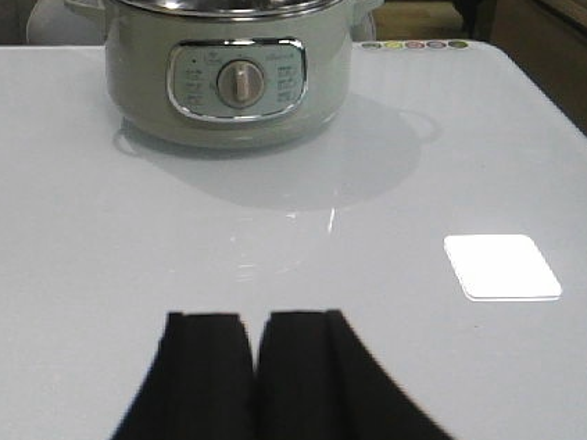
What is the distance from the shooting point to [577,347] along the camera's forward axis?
0.465 metres

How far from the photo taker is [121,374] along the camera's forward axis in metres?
0.418

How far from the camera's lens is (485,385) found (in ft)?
1.422

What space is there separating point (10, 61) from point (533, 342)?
0.665m

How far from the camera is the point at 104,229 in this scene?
537 mm

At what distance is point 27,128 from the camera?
674 mm

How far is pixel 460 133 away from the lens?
2.291 feet

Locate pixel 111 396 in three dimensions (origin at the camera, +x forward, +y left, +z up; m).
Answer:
(0.405, 0.107, -0.104)

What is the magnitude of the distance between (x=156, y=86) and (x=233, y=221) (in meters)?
0.143

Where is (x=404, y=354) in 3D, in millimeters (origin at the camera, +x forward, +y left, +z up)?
(449, -70, -85)

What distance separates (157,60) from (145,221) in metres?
0.141

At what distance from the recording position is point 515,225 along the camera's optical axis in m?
0.573

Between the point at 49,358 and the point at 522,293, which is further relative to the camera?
the point at 522,293

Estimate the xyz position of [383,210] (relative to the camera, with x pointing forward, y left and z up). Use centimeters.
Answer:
(57.9, -7.5, 0.8)

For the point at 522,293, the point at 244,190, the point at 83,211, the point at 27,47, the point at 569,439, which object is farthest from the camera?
the point at 27,47

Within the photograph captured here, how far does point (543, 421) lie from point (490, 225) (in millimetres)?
193

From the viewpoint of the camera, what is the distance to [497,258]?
1.757 feet

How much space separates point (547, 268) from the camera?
530 mm

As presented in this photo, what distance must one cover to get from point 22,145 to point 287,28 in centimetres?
28.2

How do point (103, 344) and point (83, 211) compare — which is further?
point (83, 211)

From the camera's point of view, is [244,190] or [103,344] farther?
[244,190]

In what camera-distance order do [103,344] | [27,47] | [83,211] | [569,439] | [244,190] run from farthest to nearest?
[27,47] → [244,190] → [83,211] → [103,344] → [569,439]

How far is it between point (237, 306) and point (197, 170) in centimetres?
19.0
